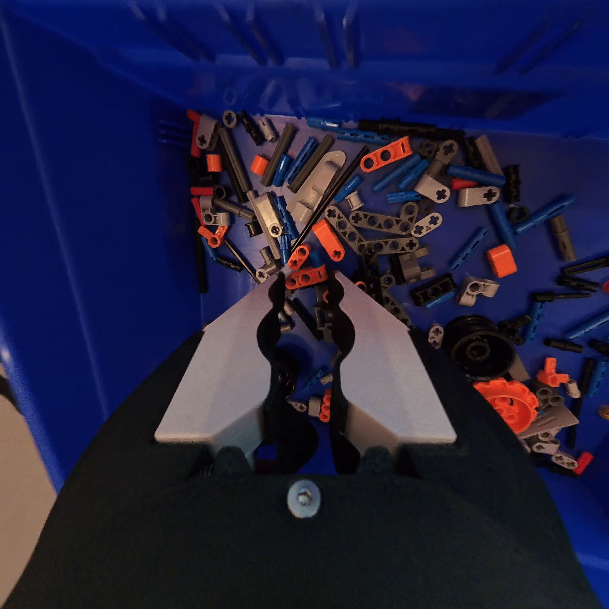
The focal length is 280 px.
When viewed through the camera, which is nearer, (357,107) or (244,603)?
(244,603)

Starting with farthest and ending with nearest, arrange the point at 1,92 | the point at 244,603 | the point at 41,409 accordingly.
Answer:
the point at 41,409
the point at 1,92
the point at 244,603

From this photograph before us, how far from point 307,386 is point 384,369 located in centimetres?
12.2

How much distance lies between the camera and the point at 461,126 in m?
0.12

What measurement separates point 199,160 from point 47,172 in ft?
0.23

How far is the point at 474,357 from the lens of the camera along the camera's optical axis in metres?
0.15

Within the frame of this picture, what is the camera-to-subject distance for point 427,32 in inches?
2.63

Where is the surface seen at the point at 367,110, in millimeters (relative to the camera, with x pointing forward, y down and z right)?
(118, -82, 27)

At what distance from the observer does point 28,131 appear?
88 mm

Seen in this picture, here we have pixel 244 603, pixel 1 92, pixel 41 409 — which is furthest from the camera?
pixel 41 409

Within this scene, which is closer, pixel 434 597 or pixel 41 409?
pixel 434 597

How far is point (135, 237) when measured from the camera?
13.2cm

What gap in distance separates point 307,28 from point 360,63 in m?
0.02

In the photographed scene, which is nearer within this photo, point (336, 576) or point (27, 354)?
point (336, 576)

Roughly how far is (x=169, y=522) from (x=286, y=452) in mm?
130

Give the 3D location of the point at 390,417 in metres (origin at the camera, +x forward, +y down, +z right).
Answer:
(0.067, 0.027, 0.021)

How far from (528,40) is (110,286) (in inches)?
6.29

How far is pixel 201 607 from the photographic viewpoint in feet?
0.13

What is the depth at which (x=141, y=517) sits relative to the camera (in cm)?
4.7

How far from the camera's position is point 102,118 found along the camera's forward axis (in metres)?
0.11

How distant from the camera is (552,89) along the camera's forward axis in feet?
0.27

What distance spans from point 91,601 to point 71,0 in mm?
127

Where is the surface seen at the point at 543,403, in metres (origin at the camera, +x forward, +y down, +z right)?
(0.160, 0.057, 0.138)
